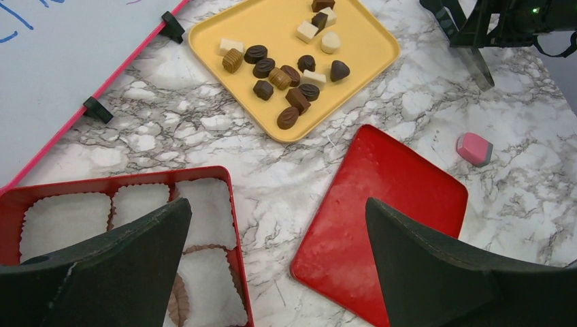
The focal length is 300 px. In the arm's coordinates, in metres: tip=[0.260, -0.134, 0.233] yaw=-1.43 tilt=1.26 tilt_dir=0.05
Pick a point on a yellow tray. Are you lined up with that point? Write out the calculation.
Yellow tray: at (261, 22)
Where the gripper would land, going straight down: (240, 244)
Gap right in the image ≈ 0.018 m
Gap up in the image ≈ 0.343 m
Image right, in the arm's axes = (cos(yaw), sin(yaw)) = (cos(-1.43), sin(-1.43)) = (0.140, -0.990)
Image up, in the arm's axes = (-sin(yaw), cos(yaw)) = (0.990, 0.140)
Move = gap right × image right + gap up × image up = 0.018 × (0.140, -0.990) + 0.343 × (0.990, 0.140) = (0.342, 0.030) m
New position = tip + move = (0.260, -0.134) + (0.342, 0.030) = (0.602, -0.104) m
Length of the move = √(0.342² + 0.030²) = 0.343 m
Lined up (within 0.02 m)? 0.343 ≥ 0.02, so no
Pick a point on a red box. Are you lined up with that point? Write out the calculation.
Red box: at (18, 199)
Where the gripper would land, going straight down: (240, 244)
Gap right in the image ≈ -0.208 m
Gap up in the image ≈ 0.038 m
Image right, in the arm's axes = (cos(yaw), sin(yaw)) = (cos(-1.43), sin(-1.43)) = (0.140, -0.990)
Image up, in the arm's axes = (-sin(yaw), cos(yaw)) = (0.990, 0.140)
Move = gap right × image right + gap up × image up = -0.208 × (0.140, -0.990) + 0.038 × (0.990, 0.140) = (0.009, 0.211) m
New position = tip + move = (0.260, -0.134) + (0.009, 0.211) = (0.269, 0.077) m
Length of the move = √(0.009² + 0.211²) = 0.211 m
Lined up (within 0.02 m)? 0.211 ≥ 0.02, so no
